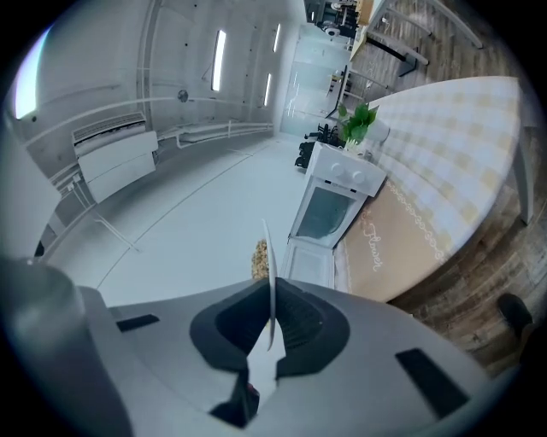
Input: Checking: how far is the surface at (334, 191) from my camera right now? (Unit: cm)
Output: 45 cm
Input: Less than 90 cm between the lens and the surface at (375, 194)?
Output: Yes
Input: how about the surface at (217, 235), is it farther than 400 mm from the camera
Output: Yes
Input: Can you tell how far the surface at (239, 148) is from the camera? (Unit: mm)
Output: 3014 mm
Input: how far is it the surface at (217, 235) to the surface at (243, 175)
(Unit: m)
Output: 1.15 m
